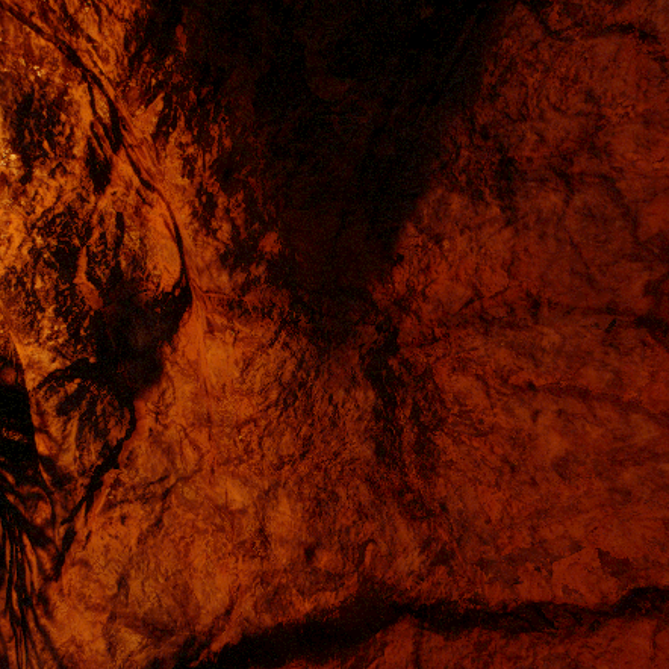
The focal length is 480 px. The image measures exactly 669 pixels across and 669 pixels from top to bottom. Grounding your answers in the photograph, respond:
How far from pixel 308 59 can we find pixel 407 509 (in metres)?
1.50

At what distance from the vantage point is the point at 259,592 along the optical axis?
1557mm

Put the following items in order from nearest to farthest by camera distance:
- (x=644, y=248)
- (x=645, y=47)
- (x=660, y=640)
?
1. (x=660, y=640)
2. (x=644, y=248)
3. (x=645, y=47)

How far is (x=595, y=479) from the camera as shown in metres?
1.50

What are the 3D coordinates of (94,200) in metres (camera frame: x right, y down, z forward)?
(-0.92, -0.51, 1.79)

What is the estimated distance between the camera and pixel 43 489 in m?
1.80

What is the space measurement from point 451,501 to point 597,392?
55 cm

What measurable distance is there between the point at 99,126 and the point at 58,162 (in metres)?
0.21

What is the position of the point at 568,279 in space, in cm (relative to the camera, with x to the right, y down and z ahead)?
(73, -17, 167)

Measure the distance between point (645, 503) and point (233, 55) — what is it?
175 cm

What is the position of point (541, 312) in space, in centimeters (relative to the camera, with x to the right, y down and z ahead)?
(65, -6, 167)

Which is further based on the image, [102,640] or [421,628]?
[102,640]

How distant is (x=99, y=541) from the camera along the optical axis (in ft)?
5.69

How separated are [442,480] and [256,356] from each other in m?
0.74

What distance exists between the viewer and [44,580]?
1.75m

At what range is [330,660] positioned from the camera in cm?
145

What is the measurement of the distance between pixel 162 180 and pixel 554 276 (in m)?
1.32

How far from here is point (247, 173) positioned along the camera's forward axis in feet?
5.13

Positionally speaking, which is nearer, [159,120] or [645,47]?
[159,120]

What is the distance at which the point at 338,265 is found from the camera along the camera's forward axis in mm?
1754

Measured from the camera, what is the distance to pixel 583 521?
1479 mm

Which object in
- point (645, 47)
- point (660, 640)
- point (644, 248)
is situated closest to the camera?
point (660, 640)
